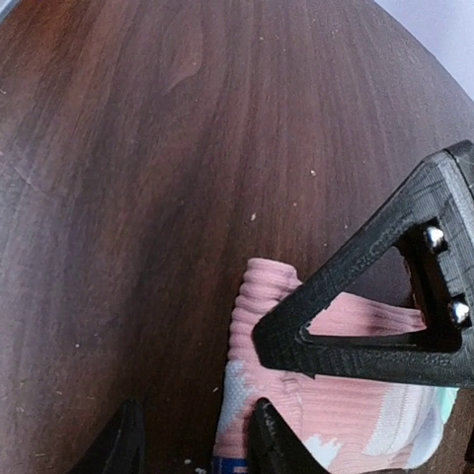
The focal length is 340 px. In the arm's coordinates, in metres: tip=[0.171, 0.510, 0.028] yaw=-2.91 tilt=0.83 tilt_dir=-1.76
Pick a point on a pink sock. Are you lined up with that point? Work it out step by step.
Pink sock: pixel (357, 425)
Where the gripper would land if lowered straight down: (178, 406)
Gap right in the picture ≈ 0.068 m
Gap up in the picture ≈ -0.016 m
Picture right, in the arm's axes = (cos(yaw), sin(yaw)) = (cos(-2.91), sin(-2.91)) = (-0.973, -0.230)
Picture up, in the arm's axes = (-sin(yaw), cos(yaw)) = (0.230, -0.973)
Move = gap right * picture right + gap up * picture up = 0.068 * (-0.973, -0.230) + (-0.016) * (0.230, -0.973) = (-0.070, 0.000) m
New position = tip + move = (0.171, 0.510) + (-0.070, 0.000) = (0.101, 0.510) m
Length of the move = sqrt((-0.070)^2 + 0.000^2) = 0.070 m
Lined up (within 0.02 m)? 0.070 >= 0.02, so no
